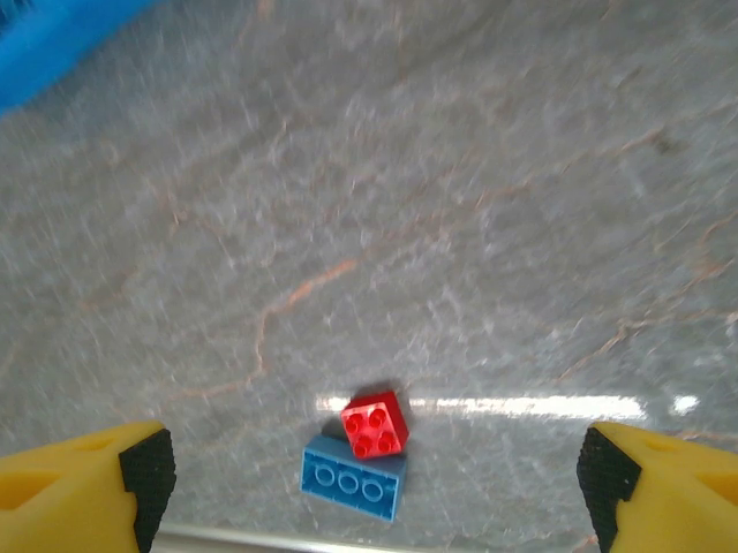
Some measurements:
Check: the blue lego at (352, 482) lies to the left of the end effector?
yes
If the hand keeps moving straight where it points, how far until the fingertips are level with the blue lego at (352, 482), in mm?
around 131 mm
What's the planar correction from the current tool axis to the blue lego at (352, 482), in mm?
left 14 mm / down 174 mm
